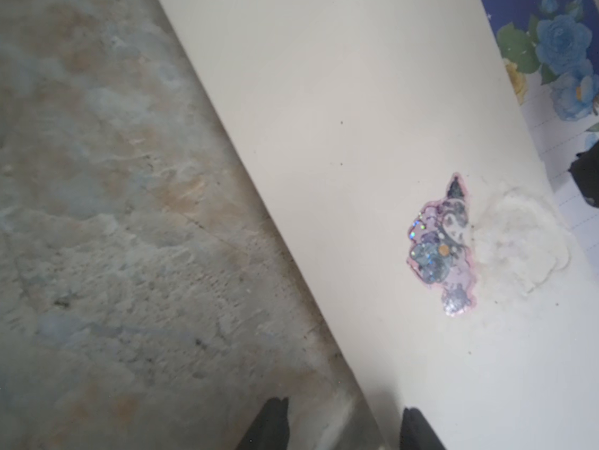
Q1. How far from the camera would you say pixel (474, 313) is?
A1. roughly 10.9 centimetres

Q2. Distance of the glittery sticker located at (442, 248) from the lens?
A2. roughly 10.8 centimetres

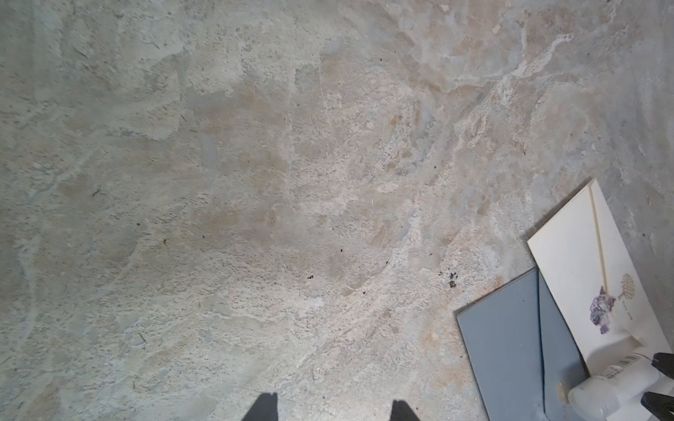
Q3. How far from the camera would you say pixel (608, 102) is?
A3. roughly 30.9 centimetres

Q4. Distance of pixel (591, 394) from the lens?
A4. roughly 23.1 centimetres

